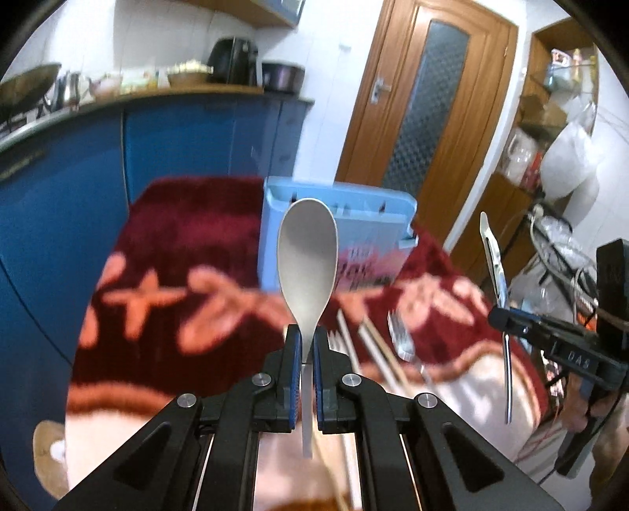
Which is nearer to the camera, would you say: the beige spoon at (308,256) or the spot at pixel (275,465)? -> The beige spoon at (308,256).
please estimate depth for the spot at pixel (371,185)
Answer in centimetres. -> Approx. 150.1 cm.
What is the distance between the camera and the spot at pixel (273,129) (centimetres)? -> Approx. 106.0 cm.
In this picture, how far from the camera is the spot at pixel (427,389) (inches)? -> Approx. 8.0 in.
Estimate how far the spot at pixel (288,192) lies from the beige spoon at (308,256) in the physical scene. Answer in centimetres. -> Approx. 16.5 cm.
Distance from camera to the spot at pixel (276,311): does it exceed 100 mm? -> Yes.
